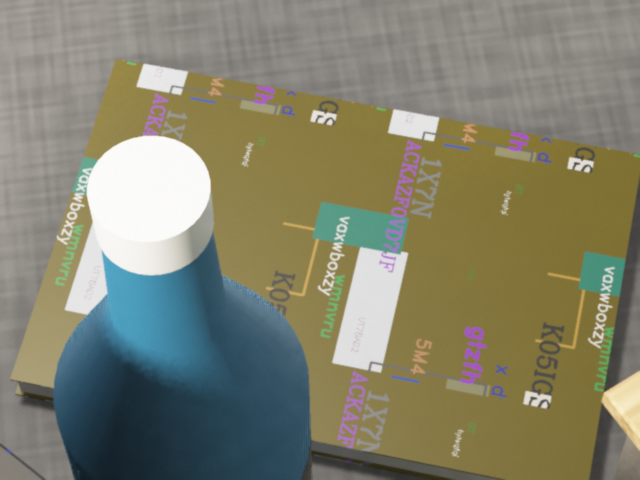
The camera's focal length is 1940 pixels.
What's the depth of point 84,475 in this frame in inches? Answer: 22.4 inches
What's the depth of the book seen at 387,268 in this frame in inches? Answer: 31.0 inches
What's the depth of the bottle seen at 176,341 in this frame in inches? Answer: 20.2 inches
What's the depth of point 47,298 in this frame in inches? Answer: 30.8 inches
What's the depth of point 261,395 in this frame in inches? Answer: 21.6 inches
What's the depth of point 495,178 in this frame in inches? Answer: 31.8 inches
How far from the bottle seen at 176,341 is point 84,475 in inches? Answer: 3.0 inches
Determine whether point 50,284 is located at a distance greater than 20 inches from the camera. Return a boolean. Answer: true
